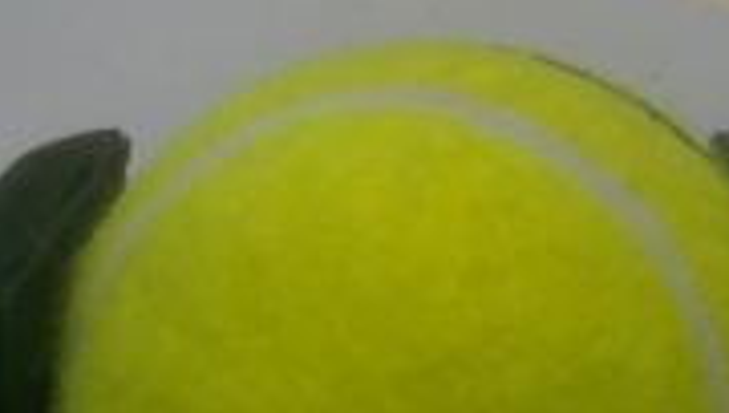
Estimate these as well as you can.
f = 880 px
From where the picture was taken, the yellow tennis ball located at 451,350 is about 5.6 cm away.
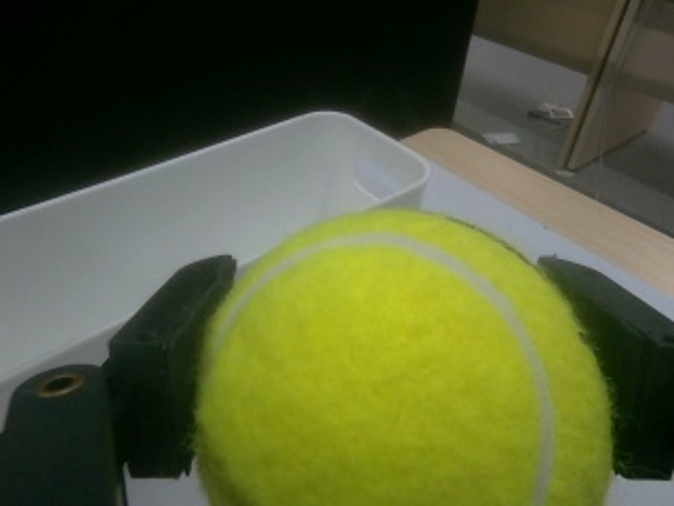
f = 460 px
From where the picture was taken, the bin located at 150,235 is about 25.3 cm away.
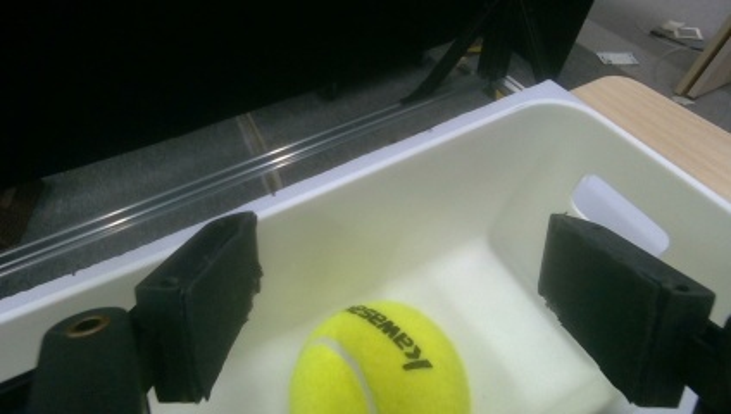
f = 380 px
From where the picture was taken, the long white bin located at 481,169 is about 16.7 cm away.
